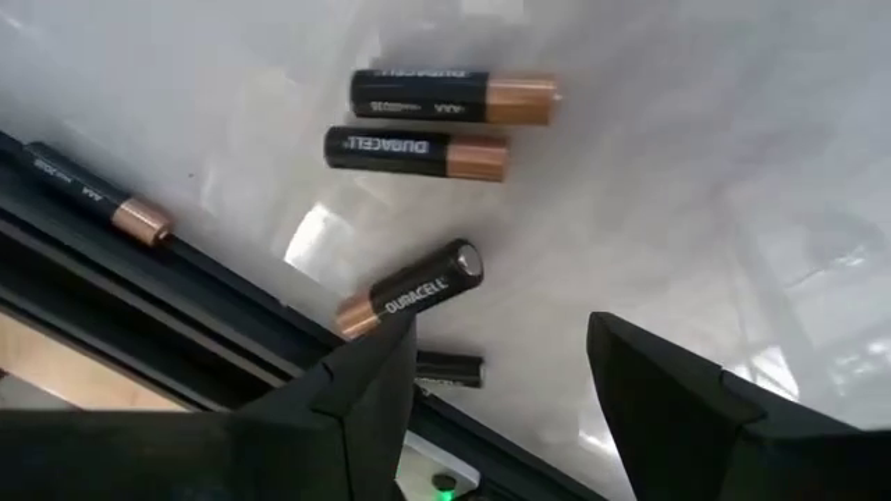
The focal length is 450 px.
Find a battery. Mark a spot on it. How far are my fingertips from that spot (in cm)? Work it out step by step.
Where the fingertips would meet: at (491, 333), depth ≈ 11.0 cm
Battery: at (412, 95), depth ≈ 9.3 cm
Forward = object depth − fingertip depth = 9.3 − 11.0 = -1.7 cm
Right of the fingertips ≈ -1.8 cm
Down from the fingertips ≈ -5.2 cm
Distance = √(forward² + right² + down²) = √((-1.7)² + (-1.8)² + (-5.2)²) = 5.8 cm
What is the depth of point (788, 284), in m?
0.110
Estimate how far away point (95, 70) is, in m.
0.119
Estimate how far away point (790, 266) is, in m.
0.107
